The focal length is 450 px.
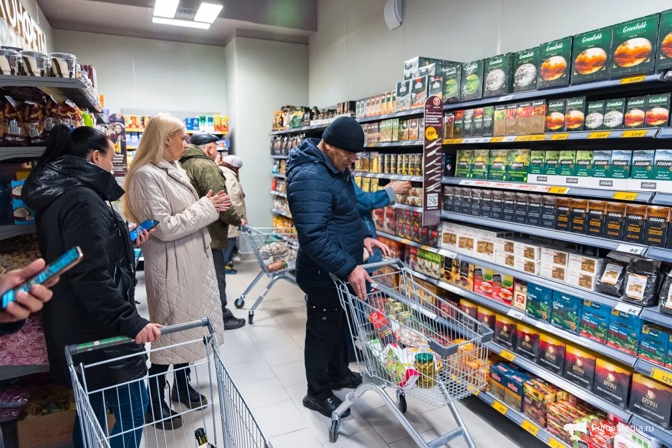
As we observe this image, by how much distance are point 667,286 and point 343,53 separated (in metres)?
5.11

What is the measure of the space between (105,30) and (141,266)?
370cm

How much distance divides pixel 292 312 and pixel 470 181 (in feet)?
8.74

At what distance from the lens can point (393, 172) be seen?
4027 millimetres

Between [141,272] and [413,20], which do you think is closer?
[413,20]

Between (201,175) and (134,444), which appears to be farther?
(201,175)

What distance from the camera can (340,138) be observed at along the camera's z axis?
2.51 metres

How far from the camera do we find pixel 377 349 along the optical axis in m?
2.41

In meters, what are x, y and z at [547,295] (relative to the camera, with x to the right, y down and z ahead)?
(1.28, 0.44, 2.71)

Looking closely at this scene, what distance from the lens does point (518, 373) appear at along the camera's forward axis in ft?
9.62

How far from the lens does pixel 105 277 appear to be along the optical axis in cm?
177

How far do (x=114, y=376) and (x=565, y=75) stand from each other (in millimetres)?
2731

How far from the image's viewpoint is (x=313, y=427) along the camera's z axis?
2.88 meters

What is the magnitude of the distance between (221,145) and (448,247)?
16.5 ft

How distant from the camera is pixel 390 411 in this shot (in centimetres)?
306

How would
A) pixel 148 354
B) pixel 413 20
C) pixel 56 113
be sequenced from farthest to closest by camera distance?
pixel 413 20 → pixel 148 354 → pixel 56 113

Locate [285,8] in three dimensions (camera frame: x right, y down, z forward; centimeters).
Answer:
(-77, -326, 677)

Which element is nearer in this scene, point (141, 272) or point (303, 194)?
point (303, 194)

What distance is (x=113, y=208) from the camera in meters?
2.00

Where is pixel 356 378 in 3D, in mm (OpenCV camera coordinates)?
(151, 1169, 3383)

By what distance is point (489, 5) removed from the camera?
3.61 meters

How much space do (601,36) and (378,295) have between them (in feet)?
6.75

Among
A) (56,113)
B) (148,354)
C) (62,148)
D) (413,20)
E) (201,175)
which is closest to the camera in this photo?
(62,148)
